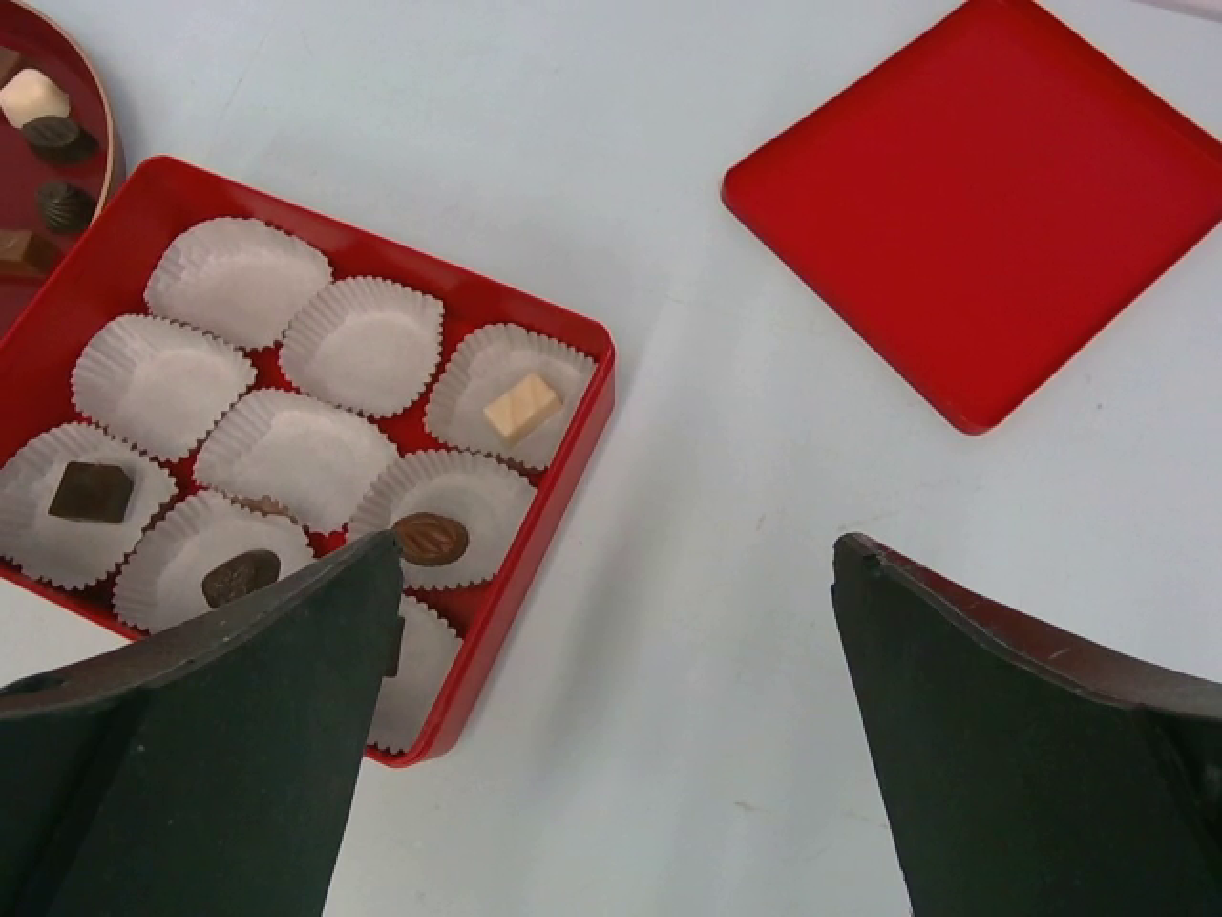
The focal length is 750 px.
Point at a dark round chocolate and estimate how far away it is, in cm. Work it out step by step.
Location: (58, 138)
Edges: (37, 119), (78, 161)
Apparent size = sqrt((78 - 37)**2 + (161 - 119)**2) = 59 px
Real size ~ 3.2 cm
Distance from the camera = focal length * real size / apparent size = 750 * 3.2 / 59 = 40.7 cm
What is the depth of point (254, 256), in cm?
39.1
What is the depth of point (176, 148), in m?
0.434
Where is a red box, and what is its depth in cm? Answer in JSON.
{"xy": [167, 195], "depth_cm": 36.8}
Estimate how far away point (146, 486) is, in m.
0.348
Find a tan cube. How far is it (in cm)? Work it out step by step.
Location: (520, 411)
Edges: (496, 428), (549, 388)
Apparent size = sqrt((549 - 496)**2 + (428 - 388)**2) = 66 px
Real size ~ 3.3 cm
Distance from the camera = focal length * real size / apparent size = 750 * 3.3 / 66 = 37.5 cm
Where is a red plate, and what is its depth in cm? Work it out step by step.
Location: (995, 190)
Edges: (879, 69), (1106, 319)
Apparent size = sqrt((1106 - 879)**2 + (319 - 69)**2) = 338 px
Real size ~ 19.9 cm
Distance from the camera = focal length * real size / apparent size = 750 * 19.9 / 338 = 44.2 cm
